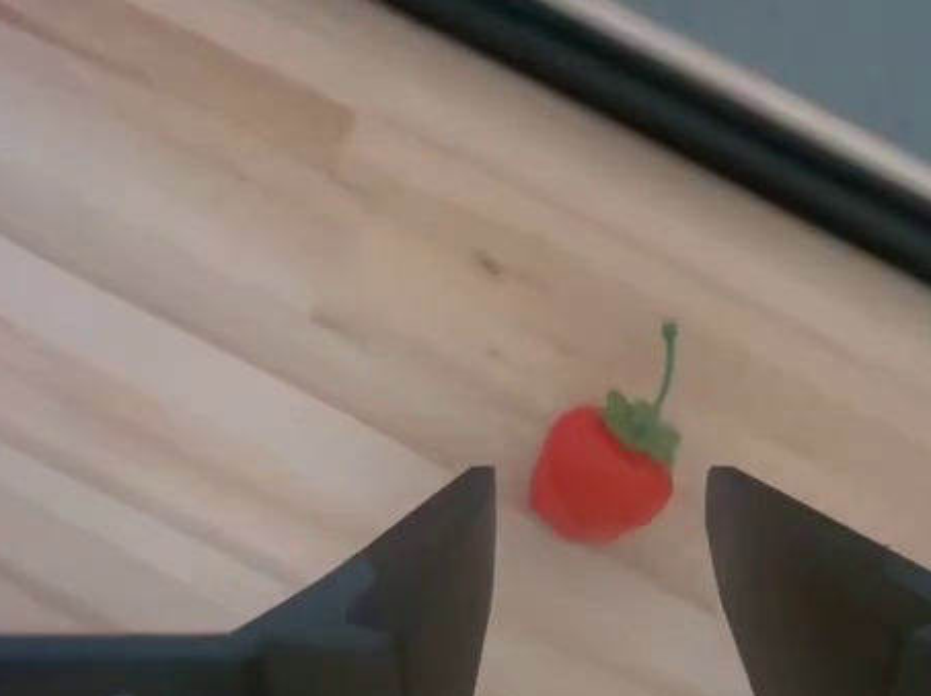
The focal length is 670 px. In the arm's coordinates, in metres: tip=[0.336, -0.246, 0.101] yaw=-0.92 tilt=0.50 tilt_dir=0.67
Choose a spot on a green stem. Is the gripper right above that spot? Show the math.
Green stem: pixel (668, 327)
Spot straight below the gripper: (588, 477)
Gap right in the image ≈ 0.029 m
Gap up in the image ≈ 0.050 m
Image right, in the arm's axes = (cos(yaw), sin(yaw)) = (cos(-0.92), sin(-0.92)) = (0.606, -0.796)
Image up, in the arm's axes = (-sin(yaw), cos(yaw)) = (0.796, 0.606)
Move = gap right * image right + gap up * image up = 0.029 * (0.606, -0.796) + 0.050 * (0.796, 0.606) = (0.057, 0.007) m
Target = tip + move = (0.336, -0.246) + (0.057, 0.007) = (0.393, -0.239) m
Distance to move = sqrt(0.057^2 + 0.007^2) = 0.057 m
Lined up (within 0.02 m)? 0.057 >= 0.02, so no
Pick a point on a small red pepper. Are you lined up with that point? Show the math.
Small red pepper: pixel (601, 483)
Spot straight below the gripper: (588, 477)
Gap right in the image ≈ 0.004 m
Gap up in the image ≈ -0.002 m
Image right, in the arm's axes = (cos(yaw), sin(yaw)) = (cos(-0.92), sin(-0.92)) = (0.606, -0.796)
Image up, in the arm's axes = (-sin(yaw), cos(yaw)) = (0.796, 0.606)
Move = gap right * image right + gap up * image up = 0.004 * (0.606, -0.796) + (-0.002) * (0.796, 0.606) = (0.001, -0.004) m
Target = tip + move = (0.336, -0.246) + (0.001, -0.004) = (0.337, -0.250) m
Distance to move = sqrt(0.001^2 + (-0.004)^2) = 0.004 m
Lined up (within 0.02 m)? 0.004 < 0.02, so yes
